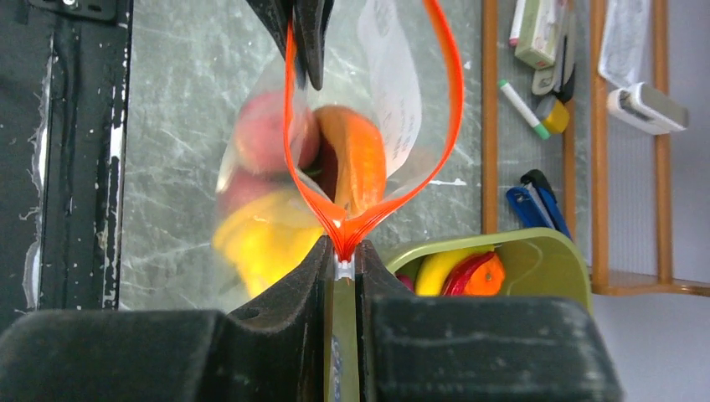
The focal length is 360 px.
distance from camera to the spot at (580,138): 641 mm
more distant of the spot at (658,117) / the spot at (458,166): The spot at (458,166)
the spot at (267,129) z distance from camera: 276 mm
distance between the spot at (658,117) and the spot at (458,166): 237 mm
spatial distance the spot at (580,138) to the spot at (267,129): 590 mm
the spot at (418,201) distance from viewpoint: 503 mm
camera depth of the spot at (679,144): 477 mm
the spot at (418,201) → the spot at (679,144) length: 353 mm
